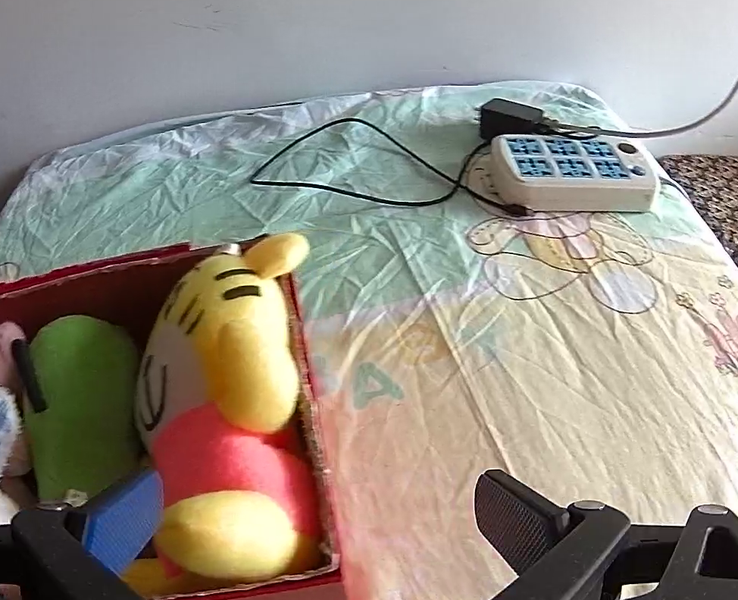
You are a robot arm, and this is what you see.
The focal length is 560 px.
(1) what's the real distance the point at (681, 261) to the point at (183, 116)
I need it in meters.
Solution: 0.615 meters
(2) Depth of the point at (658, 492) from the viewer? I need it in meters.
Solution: 0.331 meters
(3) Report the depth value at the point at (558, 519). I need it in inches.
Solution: 3.7 inches
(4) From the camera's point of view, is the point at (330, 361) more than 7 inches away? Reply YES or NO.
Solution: YES
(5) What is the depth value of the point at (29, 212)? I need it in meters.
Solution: 0.578 meters
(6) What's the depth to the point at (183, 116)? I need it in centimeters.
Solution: 69.0 centimeters
